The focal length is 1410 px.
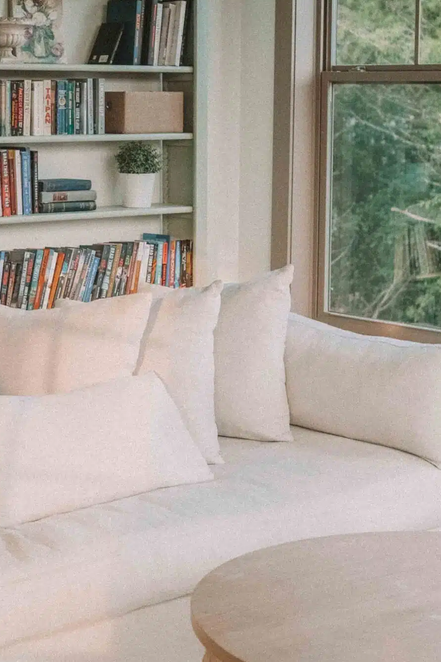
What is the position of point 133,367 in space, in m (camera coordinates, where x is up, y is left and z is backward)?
(-0.10, 0.23, -3.68)

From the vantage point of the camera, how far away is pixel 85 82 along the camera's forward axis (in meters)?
5.20

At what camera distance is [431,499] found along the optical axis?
3.81 metres

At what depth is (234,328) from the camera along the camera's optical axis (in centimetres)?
405

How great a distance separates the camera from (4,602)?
2926 mm

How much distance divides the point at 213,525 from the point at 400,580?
0.59 meters

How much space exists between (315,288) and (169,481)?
2.37 metres

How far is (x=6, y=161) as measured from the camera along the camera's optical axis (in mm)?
4974

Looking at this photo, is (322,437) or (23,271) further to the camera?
(23,271)

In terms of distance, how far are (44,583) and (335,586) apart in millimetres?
623

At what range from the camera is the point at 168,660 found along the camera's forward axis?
128 inches

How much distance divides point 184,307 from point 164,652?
3.28 feet

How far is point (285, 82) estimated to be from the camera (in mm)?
5618

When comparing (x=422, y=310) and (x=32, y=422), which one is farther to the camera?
(x=422, y=310)

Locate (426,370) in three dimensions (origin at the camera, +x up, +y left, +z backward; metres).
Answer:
(-0.11, -0.56, -3.88)

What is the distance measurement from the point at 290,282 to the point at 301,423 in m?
0.42

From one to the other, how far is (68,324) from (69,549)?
778 millimetres

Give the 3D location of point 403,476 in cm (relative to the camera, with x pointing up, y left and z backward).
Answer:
(-38, -48, -377)

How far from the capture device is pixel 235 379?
400 cm

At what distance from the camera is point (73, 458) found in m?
3.33

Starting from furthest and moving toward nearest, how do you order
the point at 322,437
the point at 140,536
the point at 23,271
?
the point at 23,271
the point at 322,437
the point at 140,536

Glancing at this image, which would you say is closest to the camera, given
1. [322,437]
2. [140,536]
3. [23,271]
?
[140,536]

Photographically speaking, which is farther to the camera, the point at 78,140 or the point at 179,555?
the point at 78,140
